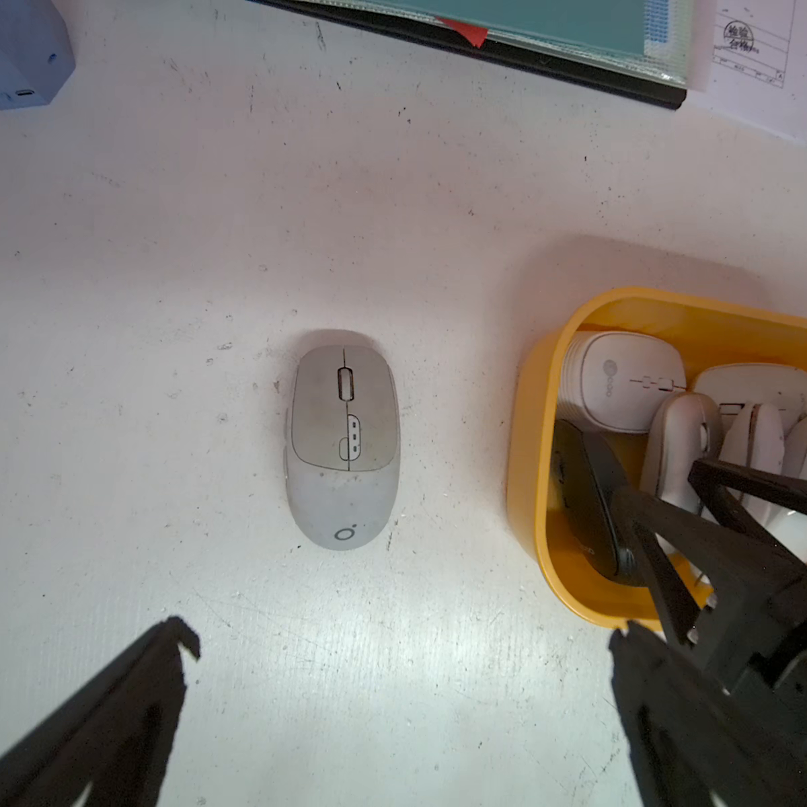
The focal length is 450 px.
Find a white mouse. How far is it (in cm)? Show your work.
Location: (343, 410)
Edges: (285, 447), (399, 447)
Apparent size = 399 − 285 = 114 px
True size ≈ 6.0 cm
Distance from the camera = focal length × true size / apparent size = 450 × 6.0 / 114 = 23.7 cm
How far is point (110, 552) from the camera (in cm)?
24.5
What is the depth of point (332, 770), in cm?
26.4
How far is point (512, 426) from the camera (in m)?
0.28
